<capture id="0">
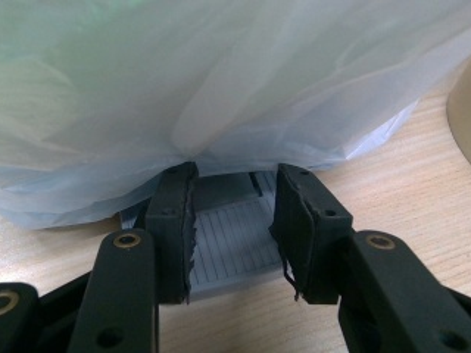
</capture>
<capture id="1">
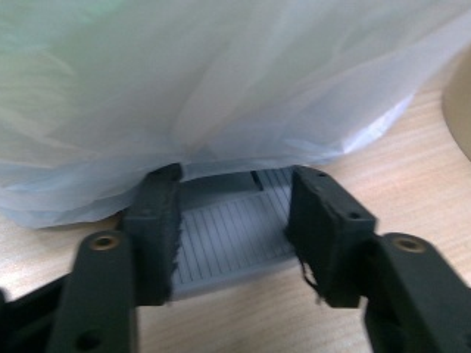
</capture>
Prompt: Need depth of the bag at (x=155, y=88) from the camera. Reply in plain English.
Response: About 3 inches from the camera.

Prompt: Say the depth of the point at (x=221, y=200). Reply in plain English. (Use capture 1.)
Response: About 5 inches.

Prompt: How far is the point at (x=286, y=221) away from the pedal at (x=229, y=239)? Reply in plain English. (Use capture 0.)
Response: My estimate is 1 inch.

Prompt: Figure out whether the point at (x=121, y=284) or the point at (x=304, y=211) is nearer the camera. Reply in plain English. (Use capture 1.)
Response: It looks like the point at (x=121, y=284) is nearer.

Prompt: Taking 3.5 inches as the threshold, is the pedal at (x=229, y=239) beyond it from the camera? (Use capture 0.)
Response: Yes

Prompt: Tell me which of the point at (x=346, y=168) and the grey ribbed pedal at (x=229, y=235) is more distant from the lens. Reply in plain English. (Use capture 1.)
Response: The point at (x=346, y=168) is the more distant one.

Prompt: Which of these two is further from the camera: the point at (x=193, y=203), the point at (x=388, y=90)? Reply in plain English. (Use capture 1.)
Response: Looks like the point at (x=193, y=203).

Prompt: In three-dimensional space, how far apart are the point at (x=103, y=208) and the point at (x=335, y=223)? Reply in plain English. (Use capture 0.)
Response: I get 3 inches.

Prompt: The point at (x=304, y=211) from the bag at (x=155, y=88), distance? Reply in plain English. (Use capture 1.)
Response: 2 inches

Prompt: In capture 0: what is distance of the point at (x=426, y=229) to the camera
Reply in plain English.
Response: I'd say 6 inches.

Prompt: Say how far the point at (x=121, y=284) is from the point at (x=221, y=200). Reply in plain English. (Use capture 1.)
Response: Just about 3 inches.

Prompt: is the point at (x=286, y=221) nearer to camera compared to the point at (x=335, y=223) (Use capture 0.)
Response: No

